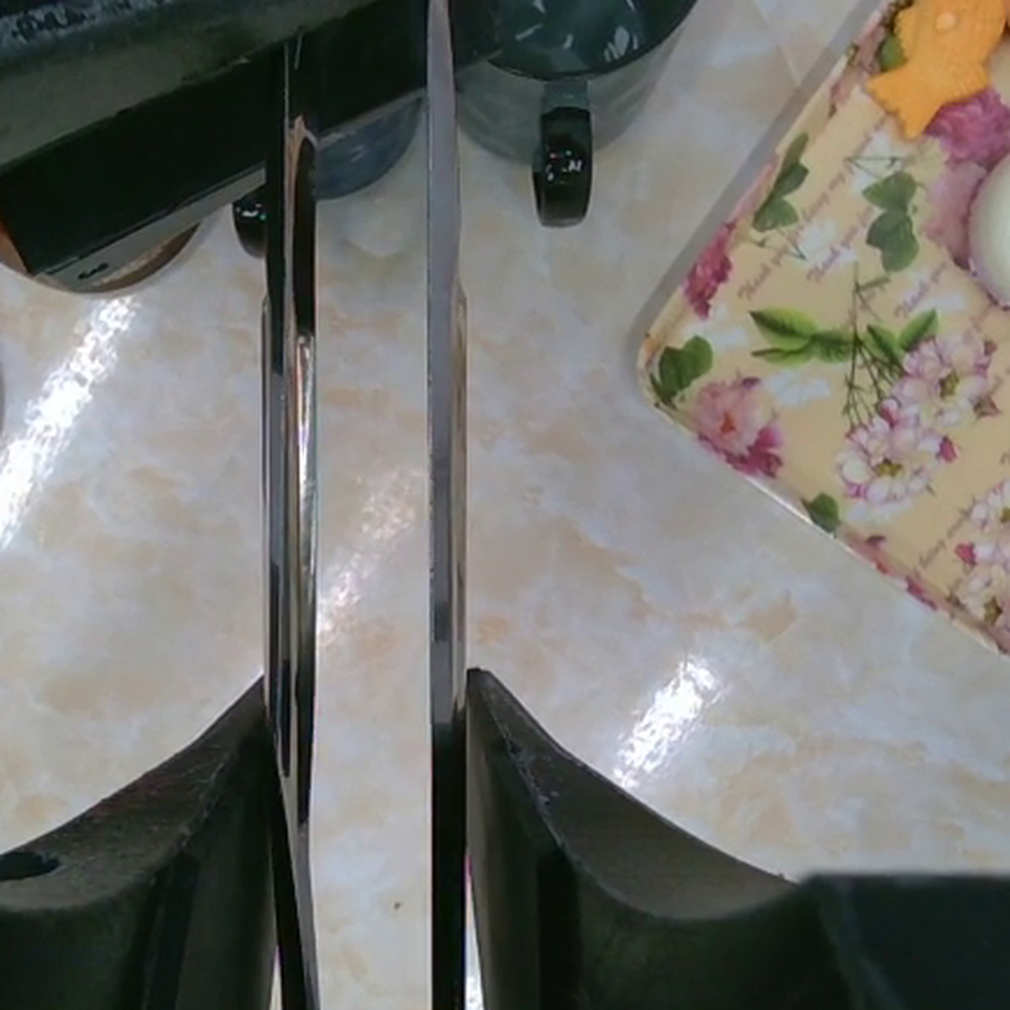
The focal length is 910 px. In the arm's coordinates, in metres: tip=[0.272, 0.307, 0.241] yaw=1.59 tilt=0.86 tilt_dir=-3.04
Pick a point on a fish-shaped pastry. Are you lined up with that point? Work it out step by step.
Fish-shaped pastry: pixel (936, 45)
Spot straight below the gripper: (432, 607)
Gap right in the image ≈ 0.182 m
Gap up in the image ≈ 0.209 m
Image right, in the arm's axes = (cos(yaw), sin(yaw)) = (cos(1.59), sin(1.59)) = (-0.019, 1.000)
Image up, in the arm's axes = (-sin(yaw), cos(yaw)) = (-1.000, -0.019)
Move = gap right × image right + gap up × image up = 0.182 × (-0.019, 1.000) + 0.209 × (-1.000, -0.019) = (-0.212, 0.178) m
Target = tip + move = (0.272, 0.307) + (-0.212, 0.178) = (0.060, 0.485) m
Length of the move = √((-0.212)² + 0.178²) = 0.277 m
Lined up (within 0.02 m)? 0.277 ≥ 0.02, so no
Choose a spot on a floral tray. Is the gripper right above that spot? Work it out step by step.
Floral tray: pixel (946, 430)
Spot straight below the gripper: (432, 607)
Gap right in the image ≈ 0.198 m
Gap up in the image ≈ 0.072 m
Image right, in the arm's axes = (cos(yaw), sin(yaw)) = (cos(1.59), sin(1.59)) = (-0.019, 1.000)
Image up, in the arm's axes = (-sin(yaw), cos(yaw)) = (-1.000, -0.019)
Move = gap right × image right + gap up × image up = 0.198 × (-0.019, 1.000) + 0.072 × (-1.000, -0.019) = (-0.076, 0.197) m
Target = tip + move = (0.272, 0.307) + (-0.076, 0.197) = (0.196, 0.504) m
Length of the move = √((-0.076)² + 0.197²) = 0.211 m
Lined up (within 0.02 m)? 0.211 ≥ 0.02, so no
